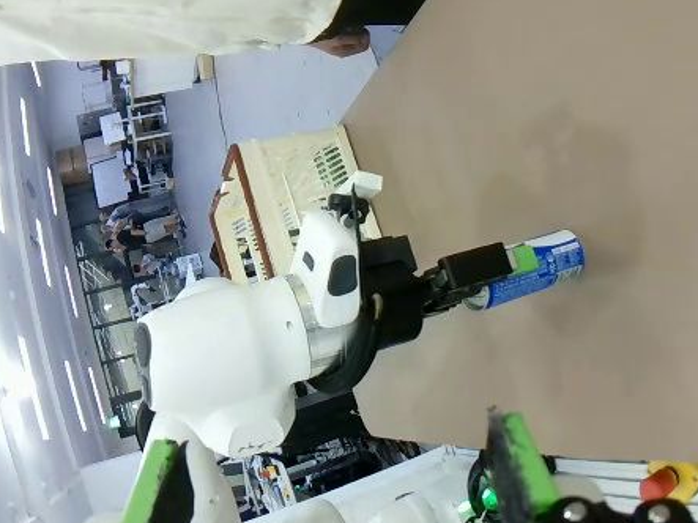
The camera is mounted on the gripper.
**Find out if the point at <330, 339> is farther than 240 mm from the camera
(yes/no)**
yes

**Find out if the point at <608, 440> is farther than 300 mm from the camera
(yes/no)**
yes

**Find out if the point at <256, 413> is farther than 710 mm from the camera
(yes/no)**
no

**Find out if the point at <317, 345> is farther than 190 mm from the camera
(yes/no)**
yes

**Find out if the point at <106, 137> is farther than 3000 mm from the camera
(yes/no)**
yes

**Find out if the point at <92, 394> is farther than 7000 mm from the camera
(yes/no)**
no

